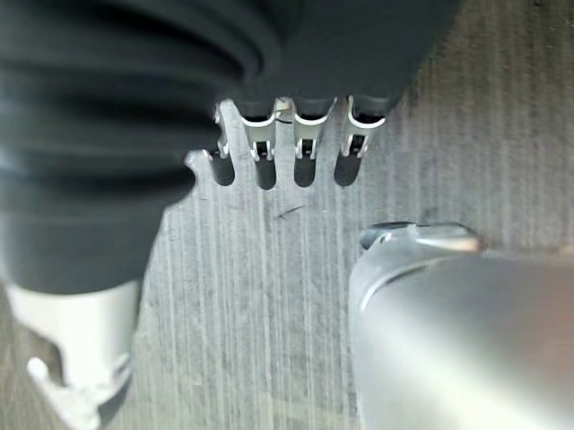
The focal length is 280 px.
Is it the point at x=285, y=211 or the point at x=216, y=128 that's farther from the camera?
point at x=285, y=211
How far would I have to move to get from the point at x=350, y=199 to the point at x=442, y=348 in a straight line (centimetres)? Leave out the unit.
43
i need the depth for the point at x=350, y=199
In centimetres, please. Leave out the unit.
55
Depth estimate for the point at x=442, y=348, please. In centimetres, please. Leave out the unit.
14
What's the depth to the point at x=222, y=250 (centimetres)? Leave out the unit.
63
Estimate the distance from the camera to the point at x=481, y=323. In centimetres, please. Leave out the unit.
13
